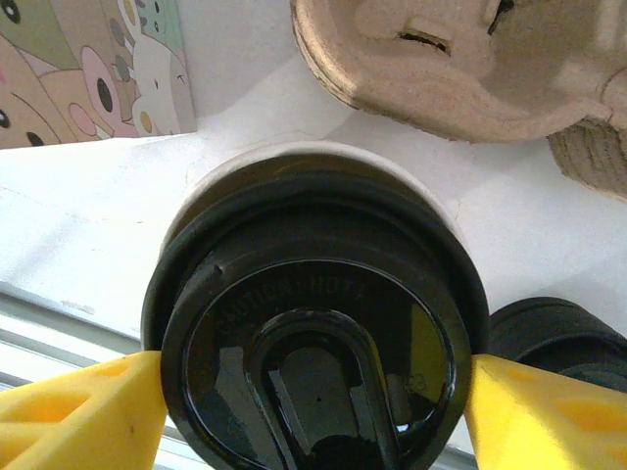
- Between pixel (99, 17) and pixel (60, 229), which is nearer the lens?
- Pixel (99, 17).
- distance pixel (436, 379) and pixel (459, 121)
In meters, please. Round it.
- About 0.07m.
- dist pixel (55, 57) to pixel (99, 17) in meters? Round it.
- About 0.03m.
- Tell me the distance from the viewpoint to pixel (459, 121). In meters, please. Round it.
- About 0.12m.
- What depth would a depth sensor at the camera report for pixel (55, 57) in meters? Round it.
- About 0.09m.
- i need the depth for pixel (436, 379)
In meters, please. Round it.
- About 0.09m.
